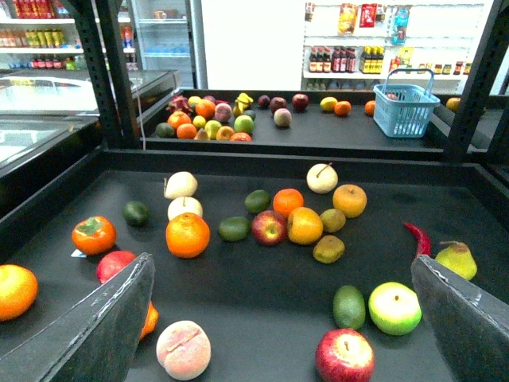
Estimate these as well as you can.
how far left right up down to get on the apple at (343, 354)
1. right 117 mm, up 346 mm
2. left 117 mm, down 346 mm
3. left 117 mm, up 346 mm
4. right 117 mm, down 346 mm
-> 4
Approach-axis distance from fingertips to the apple at (343, 354), please.
1. 195 mm
2. 96 mm
-> 1
